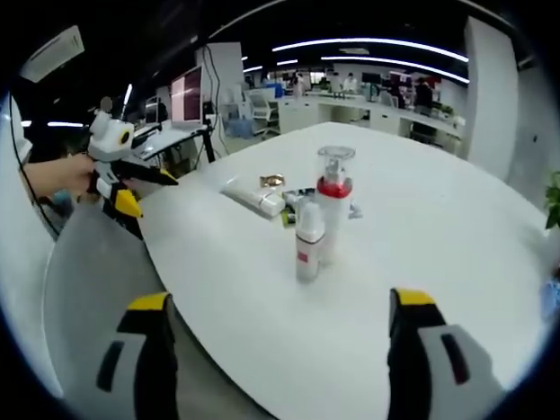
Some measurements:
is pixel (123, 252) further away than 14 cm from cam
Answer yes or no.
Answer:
Yes.
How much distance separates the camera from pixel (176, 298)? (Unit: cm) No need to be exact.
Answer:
23 cm.
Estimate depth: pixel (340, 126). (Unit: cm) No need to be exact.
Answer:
101 cm.
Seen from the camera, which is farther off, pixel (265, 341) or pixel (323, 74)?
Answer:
Pixel (323, 74).
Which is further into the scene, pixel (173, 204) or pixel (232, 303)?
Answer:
Pixel (173, 204).
